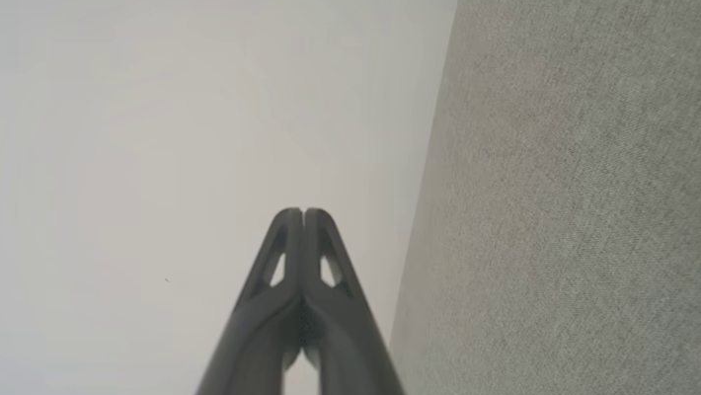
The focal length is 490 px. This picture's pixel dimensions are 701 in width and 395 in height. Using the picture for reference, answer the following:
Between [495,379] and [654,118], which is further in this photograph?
[495,379]

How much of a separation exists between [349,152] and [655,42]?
0.488m

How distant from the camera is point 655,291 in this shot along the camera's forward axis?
0.557ft

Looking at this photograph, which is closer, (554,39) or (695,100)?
(695,100)

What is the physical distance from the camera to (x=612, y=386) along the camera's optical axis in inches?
7.49

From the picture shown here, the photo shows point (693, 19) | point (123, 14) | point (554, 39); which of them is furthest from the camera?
point (123, 14)

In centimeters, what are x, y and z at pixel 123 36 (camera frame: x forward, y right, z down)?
(51.4, -25.2, -18.1)

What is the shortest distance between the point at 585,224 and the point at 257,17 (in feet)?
1.486

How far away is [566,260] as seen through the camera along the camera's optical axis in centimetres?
21.3

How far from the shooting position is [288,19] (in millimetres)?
553

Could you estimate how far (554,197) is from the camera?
0.219 m

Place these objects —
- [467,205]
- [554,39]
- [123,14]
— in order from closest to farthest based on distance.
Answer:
1. [554,39]
2. [467,205]
3. [123,14]

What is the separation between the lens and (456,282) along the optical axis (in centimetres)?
33.0

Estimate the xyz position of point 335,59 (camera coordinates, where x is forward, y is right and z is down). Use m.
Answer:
(0.584, -0.019, -0.167)

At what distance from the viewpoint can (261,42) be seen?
557mm

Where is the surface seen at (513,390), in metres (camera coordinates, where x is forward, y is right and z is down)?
(0.257, 0.081, 0.096)

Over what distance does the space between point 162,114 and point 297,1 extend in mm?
205

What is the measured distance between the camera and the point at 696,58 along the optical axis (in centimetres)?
15.0

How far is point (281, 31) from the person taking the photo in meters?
0.557

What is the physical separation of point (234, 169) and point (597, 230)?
0.478m

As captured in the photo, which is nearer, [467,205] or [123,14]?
[467,205]

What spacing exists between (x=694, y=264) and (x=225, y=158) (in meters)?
0.514

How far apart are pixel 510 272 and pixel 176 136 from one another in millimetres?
440
